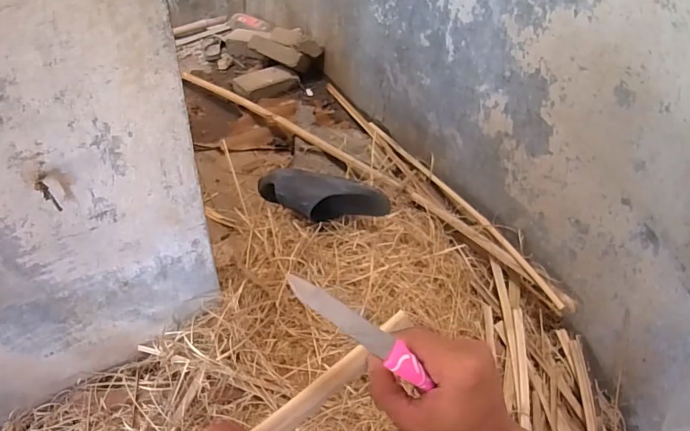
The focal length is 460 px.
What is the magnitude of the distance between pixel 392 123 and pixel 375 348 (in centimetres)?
111.7

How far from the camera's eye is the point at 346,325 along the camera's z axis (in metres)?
0.27

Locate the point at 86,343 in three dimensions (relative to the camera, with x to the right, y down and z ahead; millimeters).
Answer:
(-451, 215, 680)

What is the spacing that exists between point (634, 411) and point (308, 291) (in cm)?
94.9

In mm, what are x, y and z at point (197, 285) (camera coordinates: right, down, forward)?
(-255, 119, 753)

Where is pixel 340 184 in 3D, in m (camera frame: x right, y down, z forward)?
(-0.008, -0.064, 0.931)

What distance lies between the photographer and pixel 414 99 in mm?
1218

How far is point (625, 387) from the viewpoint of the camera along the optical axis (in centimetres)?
82.2

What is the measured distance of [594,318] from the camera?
0.89 metres

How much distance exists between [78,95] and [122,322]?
45.2 cm

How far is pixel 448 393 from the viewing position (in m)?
0.29

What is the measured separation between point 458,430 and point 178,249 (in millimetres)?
516

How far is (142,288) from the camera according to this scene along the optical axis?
0.68 meters

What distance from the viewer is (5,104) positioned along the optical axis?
0.35 metres

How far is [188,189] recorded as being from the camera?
591 millimetres

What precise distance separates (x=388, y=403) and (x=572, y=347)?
776 mm

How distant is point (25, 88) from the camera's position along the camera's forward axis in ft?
1.18
